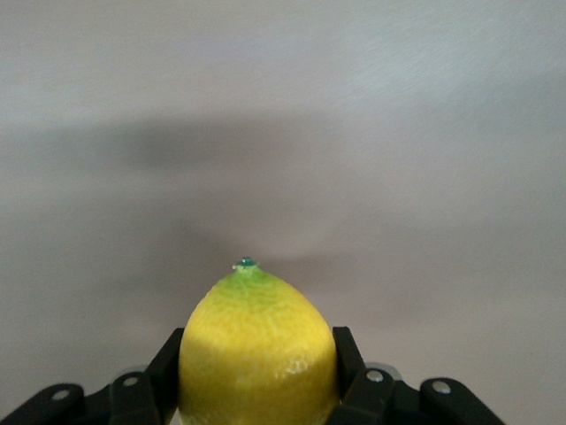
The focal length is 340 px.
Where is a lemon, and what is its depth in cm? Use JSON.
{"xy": [258, 350], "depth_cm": 11.3}
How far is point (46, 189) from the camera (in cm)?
19.8
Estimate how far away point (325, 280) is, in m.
0.214
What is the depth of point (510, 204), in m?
0.198
